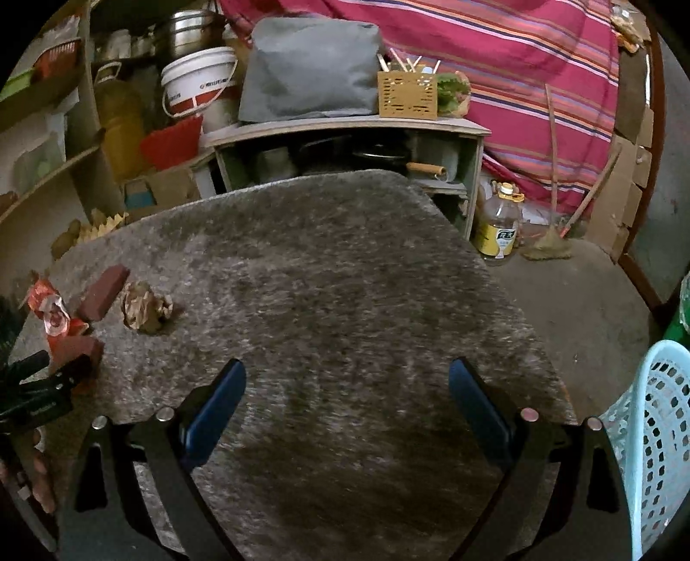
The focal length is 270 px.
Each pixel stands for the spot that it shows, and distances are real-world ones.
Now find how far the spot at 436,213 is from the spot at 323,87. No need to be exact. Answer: About 57cm
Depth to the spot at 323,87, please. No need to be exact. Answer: About 58cm
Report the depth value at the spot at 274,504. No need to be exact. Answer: About 9cm
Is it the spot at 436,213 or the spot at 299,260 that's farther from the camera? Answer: The spot at 436,213
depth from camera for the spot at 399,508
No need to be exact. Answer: About 9cm
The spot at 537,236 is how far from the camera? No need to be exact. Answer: About 101cm
